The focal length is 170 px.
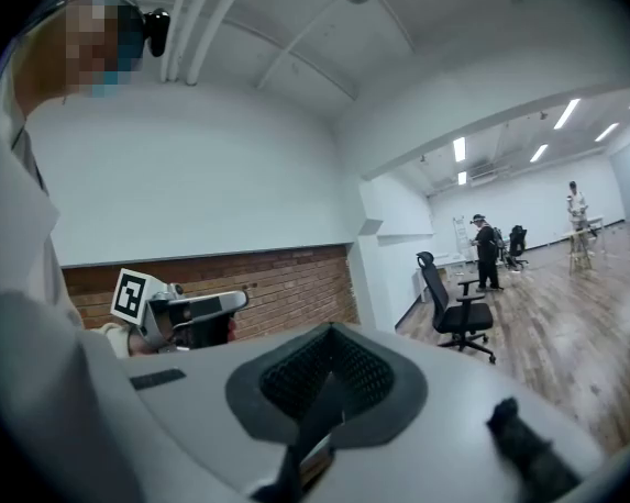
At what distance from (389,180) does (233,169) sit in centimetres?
325.9

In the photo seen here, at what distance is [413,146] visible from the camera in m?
1.315

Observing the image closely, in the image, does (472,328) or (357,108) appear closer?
(472,328)

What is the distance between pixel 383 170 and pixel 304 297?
1657 mm

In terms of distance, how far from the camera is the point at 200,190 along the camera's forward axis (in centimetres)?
91.7

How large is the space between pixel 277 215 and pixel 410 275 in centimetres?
323.7

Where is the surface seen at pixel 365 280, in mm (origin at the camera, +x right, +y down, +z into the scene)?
(554, 326, 1771)

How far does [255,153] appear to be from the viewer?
1.217 m

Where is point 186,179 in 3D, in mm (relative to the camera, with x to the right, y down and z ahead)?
(-815, -439, 862)

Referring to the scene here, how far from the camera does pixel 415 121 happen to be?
48.88 inches

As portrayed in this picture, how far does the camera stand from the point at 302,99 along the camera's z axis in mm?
1625

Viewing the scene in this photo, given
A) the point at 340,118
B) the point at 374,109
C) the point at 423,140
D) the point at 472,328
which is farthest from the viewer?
the point at 340,118

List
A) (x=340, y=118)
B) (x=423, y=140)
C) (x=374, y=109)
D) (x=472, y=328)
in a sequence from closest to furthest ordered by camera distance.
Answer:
(x=472, y=328) → (x=423, y=140) → (x=374, y=109) → (x=340, y=118)

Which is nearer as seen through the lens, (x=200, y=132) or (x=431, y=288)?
(x=200, y=132)

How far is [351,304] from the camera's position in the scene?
183.0 cm

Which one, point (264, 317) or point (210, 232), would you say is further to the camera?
point (264, 317)

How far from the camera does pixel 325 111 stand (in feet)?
6.117

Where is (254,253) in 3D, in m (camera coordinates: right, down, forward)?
(-0.455, 0.014, 1.226)

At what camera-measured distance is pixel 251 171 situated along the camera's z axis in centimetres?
116.9

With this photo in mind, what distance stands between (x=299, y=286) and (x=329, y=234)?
0.566 meters

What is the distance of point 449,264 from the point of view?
277.0 cm

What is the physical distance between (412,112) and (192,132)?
2.009m

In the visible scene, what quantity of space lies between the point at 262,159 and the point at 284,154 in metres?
0.269
